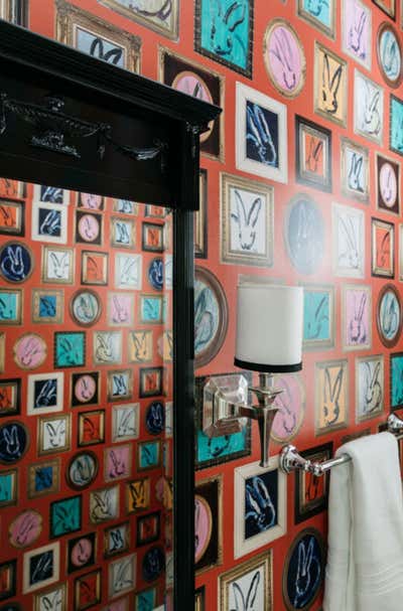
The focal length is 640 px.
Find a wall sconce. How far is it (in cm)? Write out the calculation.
Position in the image: (261, 356)
Endpoints: (231, 433), (283, 286)
Apparent span = sqrt((283 - 231)^2 + (433 - 286)^2) = 156 px
Physical span ≈ 25.9 cm
Distance = focal length * physical span / apparent span = 640 * 25.9 / 156 = 106.3 cm
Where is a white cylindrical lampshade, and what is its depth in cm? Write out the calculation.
Position in the image: (269, 327)
Endpoints: (268, 284), (271, 372)
Apparent span = sqrt((271 - 268)^2 + (372 - 284)^2) = 88 px
Physical span ≈ 14.6 cm
Distance = focal length * physical span / apparent span = 640 * 14.6 / 88 = 106.2 cm
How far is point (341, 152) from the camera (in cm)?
141.5
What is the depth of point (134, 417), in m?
0.954
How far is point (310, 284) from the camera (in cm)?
132.2
